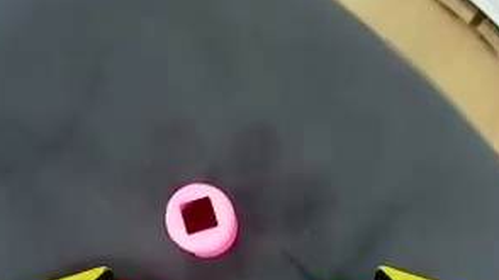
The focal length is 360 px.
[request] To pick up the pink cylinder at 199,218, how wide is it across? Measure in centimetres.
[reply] Around 3.6 cm across.
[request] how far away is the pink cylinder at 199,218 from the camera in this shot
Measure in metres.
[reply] 0.181 m, roughly.
